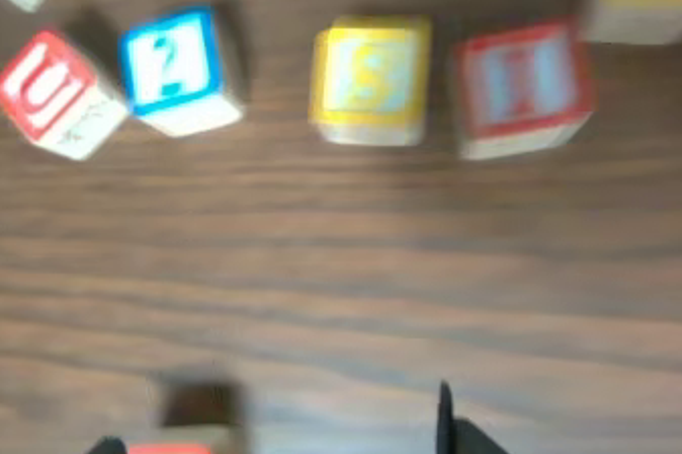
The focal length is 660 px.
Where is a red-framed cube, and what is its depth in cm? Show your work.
Location: (525, 88)
Opposite edges: (456, 102), (590, 77)
Span in pixels = sqrt((590 - 456)**2 + (102 - 77)**2) = 136 px
Actual span ~ 3.7 cm
Depth = focal length * actual span / span in pixels = 660 * 3.7 / 136 = 18.0 cm
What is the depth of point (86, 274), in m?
0.25
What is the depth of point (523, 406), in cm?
21.0
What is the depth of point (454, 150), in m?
0.22
